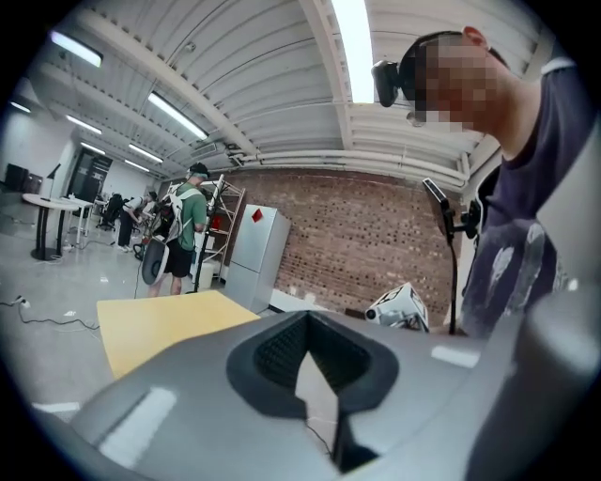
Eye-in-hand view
From the viewpoint of this photo, the surface at [269, 164] is 2.43 meters away.
The z-distance from the camera to the red tag at [257, 216] is 1.81 meters.
Of the two, the surface at [214, 222] and the grey fridge at [254, 263], the farther is the surface at [214, 222].
The distance from the camera to the surface at [373, 256] is 1.82 meters.
Between the surface at [417, 172] and the surface at [307, 147], the one that lies farther from the camera is the surface at [307, 147].
As far as I can tell, the surface at [256, 196] is 2.66 meters from the camera.
The camera sees the surface at [426, 202] at a depth of 1.66 meters.
